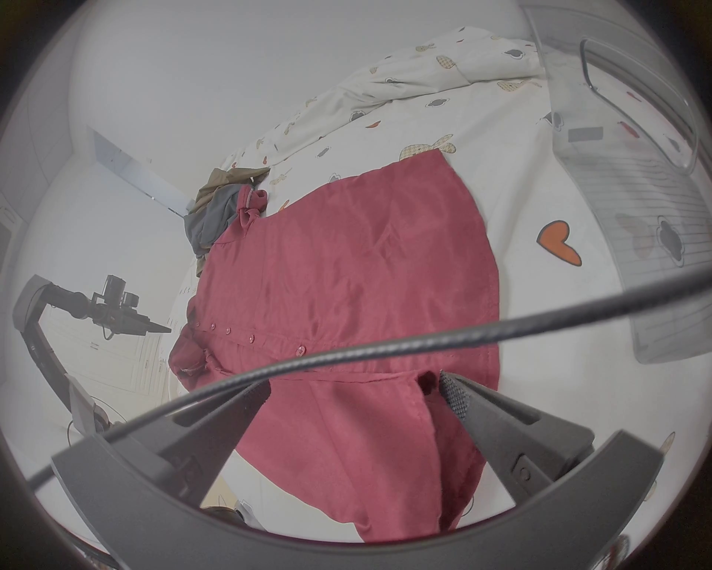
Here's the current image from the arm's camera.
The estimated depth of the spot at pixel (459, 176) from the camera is 16 cm.
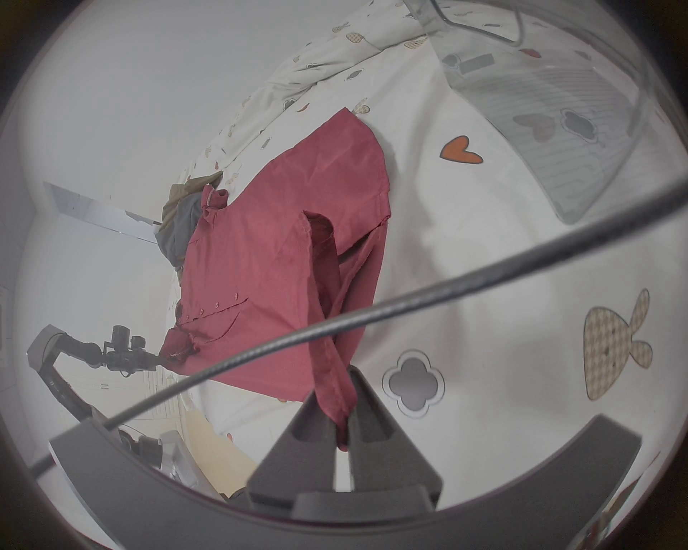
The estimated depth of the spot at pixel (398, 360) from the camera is 12 cm.
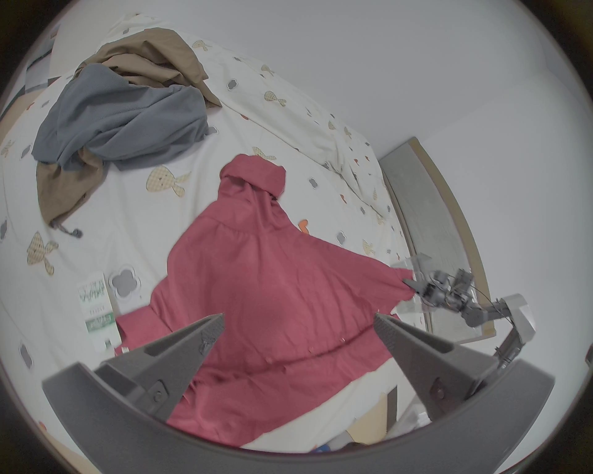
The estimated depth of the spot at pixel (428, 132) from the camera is 95 cm.
